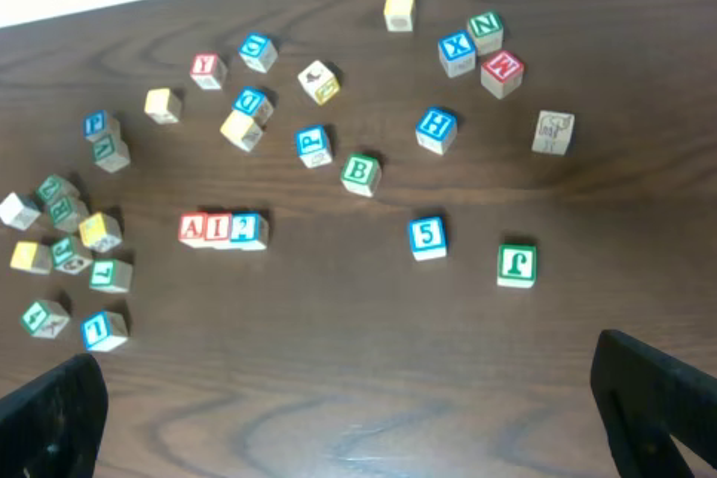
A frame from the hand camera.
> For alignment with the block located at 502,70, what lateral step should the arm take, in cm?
Approximately 16.3 cm right.
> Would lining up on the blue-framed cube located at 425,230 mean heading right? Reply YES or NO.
YES
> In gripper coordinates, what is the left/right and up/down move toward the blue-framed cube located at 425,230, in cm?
Move the gripper 8.1 cm right and 13.0 cm down.
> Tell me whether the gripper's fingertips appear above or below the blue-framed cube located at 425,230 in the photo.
The gripper's fingertips appear below the blue-framed cube located at 425,230 in the photo.
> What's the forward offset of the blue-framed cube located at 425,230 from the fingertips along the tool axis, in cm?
About 32.2 cm.
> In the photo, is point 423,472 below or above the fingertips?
In the photo, point 423,472 is below the fingertips.
